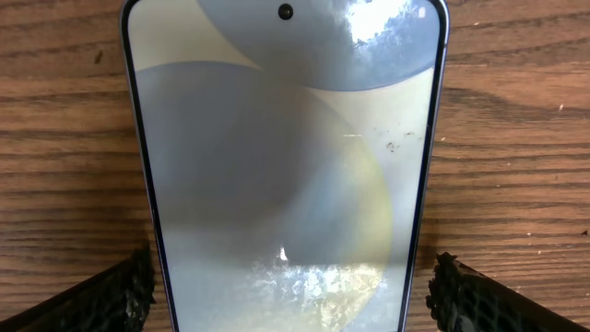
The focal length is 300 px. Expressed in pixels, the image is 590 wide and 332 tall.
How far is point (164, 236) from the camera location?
0.09 m

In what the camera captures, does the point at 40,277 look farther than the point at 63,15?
Yes

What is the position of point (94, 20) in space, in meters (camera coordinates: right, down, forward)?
(-0.050, -0.036, 0.073)

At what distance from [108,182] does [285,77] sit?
0.06 metres

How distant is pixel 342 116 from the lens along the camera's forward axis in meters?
0.08

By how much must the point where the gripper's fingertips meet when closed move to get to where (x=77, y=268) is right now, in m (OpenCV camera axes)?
(-0.070, -0.001, 0.001)

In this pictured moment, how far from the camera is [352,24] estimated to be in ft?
0.23

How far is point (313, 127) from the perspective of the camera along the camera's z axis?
7.7 cm

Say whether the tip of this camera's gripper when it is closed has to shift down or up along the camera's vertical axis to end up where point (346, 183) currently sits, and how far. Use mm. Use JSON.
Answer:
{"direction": "up", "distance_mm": 29}

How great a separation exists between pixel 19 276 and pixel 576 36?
18.0 cm

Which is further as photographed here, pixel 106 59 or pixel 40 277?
pixel 40 277

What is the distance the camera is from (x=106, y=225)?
0.300 feet

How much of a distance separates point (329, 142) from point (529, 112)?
2.37 inches

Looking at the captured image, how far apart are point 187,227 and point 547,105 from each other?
11.0 cm

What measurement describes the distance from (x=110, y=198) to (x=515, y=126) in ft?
0.40

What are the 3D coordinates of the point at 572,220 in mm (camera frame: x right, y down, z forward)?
(92, 18, 99)

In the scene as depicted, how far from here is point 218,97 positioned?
0.245 ft

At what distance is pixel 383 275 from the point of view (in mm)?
96

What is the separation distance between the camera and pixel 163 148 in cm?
8.0

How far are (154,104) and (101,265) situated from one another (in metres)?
0.06

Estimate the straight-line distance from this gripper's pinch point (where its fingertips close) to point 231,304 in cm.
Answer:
2.3

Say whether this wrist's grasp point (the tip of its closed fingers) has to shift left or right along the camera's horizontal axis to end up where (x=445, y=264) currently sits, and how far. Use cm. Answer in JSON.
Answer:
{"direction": "right", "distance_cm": 4.8}

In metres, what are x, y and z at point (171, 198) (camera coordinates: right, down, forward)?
(-0.035, 0.009, 0.085)

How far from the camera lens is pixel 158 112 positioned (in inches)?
3.01
